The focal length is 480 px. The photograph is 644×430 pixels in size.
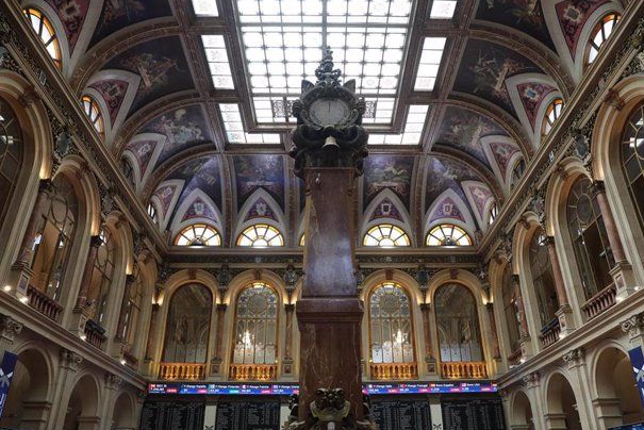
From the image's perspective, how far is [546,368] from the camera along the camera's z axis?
53.6 ft

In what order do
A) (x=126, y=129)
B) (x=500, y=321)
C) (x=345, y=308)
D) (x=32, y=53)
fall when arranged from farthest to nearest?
(x=500, y=321)
(x=126, y=129)
(x=32, y=53)
(x=345, y=308)

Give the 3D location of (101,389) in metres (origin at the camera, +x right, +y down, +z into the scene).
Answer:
(-7.68, 6.07, 17.03)

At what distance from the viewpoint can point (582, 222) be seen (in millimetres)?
14930

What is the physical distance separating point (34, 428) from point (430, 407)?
14549mm

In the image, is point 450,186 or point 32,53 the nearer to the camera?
point 32,53

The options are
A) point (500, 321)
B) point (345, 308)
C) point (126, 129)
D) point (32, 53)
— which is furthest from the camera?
point (500, 321)

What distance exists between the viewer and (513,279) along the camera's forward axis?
62.7 ft

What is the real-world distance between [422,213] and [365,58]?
9.17 meters

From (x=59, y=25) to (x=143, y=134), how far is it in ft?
20.8

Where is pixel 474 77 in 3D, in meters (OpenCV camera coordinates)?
(5.74, -5.19, 18.14)

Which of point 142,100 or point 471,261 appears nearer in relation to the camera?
point 142,100

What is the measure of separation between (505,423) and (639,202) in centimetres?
1167

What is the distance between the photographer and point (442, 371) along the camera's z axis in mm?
21444

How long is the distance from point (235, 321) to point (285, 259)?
3.81 meters

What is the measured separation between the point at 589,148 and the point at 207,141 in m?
15.4

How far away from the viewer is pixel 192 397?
20.6m

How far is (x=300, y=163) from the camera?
7041 millimetres

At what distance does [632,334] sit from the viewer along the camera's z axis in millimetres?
11420

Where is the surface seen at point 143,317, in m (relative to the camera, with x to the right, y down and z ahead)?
(-7.94, 4.56, 21.66)

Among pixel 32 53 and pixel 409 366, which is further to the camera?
pixel 409 366

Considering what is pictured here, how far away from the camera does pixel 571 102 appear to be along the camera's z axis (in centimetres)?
1410

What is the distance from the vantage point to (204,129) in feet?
70.0
